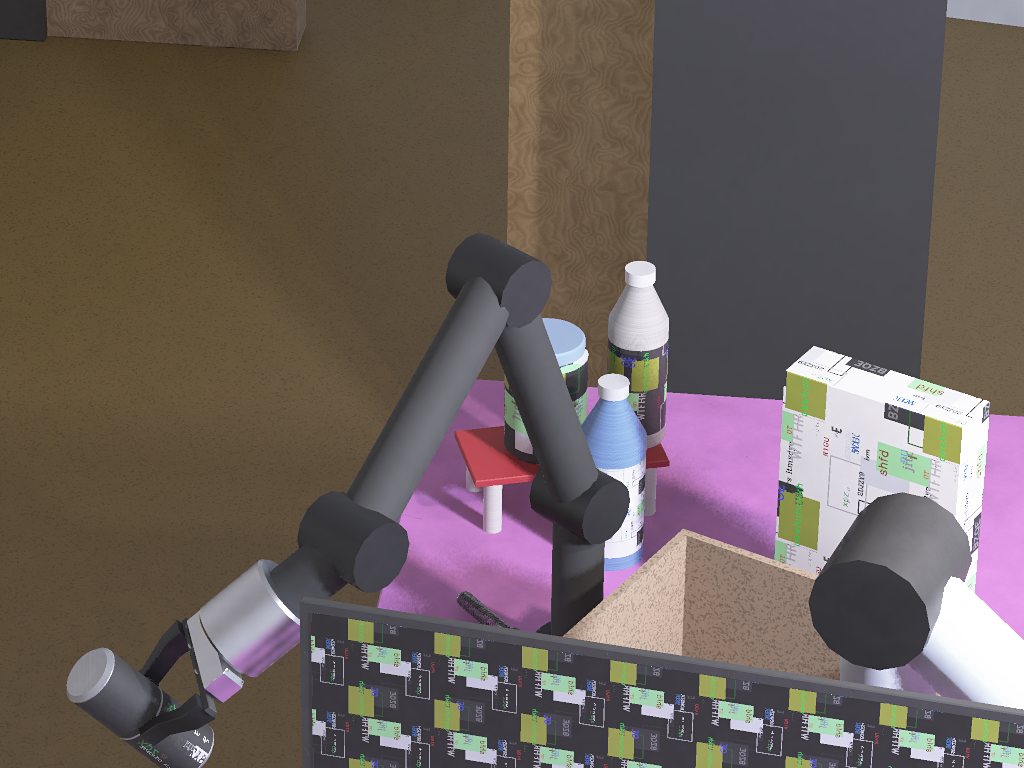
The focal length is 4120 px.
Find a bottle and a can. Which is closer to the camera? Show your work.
Bottle: at (641, 348), depth ≈ 404.0 cm
Can: at (133, 708), depth ≈ 341.7 cm
Depths: 341.7 < 404.0
Answer: can
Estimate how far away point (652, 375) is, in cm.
406.0
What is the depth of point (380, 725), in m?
3.196
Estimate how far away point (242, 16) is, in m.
6.750
